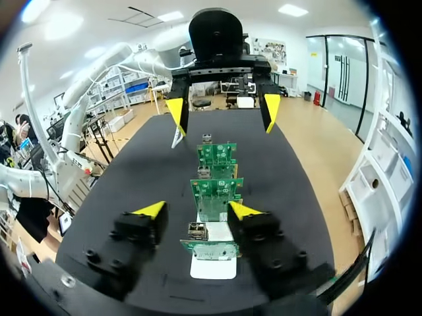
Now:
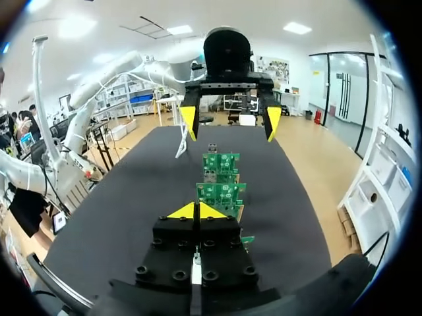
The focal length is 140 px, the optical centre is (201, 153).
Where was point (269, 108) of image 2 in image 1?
[266, 95]
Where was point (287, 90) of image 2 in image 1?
[284, 71]
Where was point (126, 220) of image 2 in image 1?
hidden
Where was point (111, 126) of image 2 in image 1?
[108, 118]
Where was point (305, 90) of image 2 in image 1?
[303, 72]
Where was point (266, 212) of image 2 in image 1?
[267, 201]
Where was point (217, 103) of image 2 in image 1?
[214, 86]
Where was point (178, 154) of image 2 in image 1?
[174, 144]
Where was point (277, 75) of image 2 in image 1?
[273, 57]
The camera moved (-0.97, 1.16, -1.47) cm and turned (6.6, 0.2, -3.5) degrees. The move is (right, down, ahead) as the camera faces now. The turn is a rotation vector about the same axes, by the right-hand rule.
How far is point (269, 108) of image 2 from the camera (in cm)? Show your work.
In image 1: (266, 95)
Lens distortion: too large to triangulate
Depth: about 14.6 cm
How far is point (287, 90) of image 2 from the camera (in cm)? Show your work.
In image 1: (284, 71)
Lens distortion: too large to triangulate
Depth: about 355.9 cm
